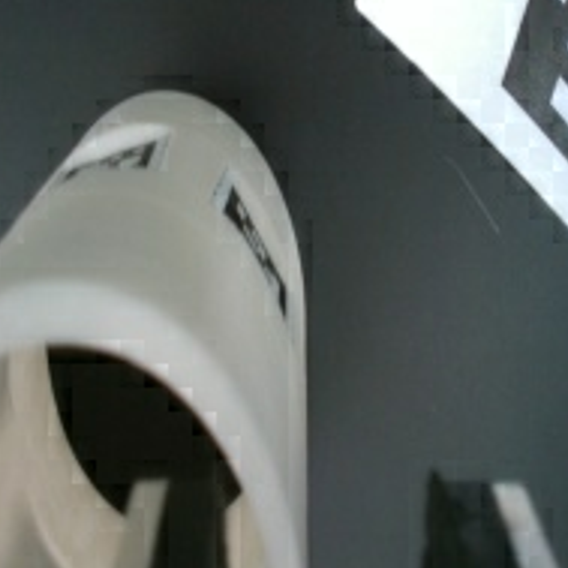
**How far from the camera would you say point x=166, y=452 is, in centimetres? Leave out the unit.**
16.4

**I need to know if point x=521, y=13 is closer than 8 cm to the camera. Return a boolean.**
False

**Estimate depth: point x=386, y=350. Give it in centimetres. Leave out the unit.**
16.7

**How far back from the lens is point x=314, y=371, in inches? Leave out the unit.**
6.5

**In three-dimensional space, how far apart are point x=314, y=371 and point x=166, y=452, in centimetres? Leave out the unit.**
5.3

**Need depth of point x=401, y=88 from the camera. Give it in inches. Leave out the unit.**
6.2

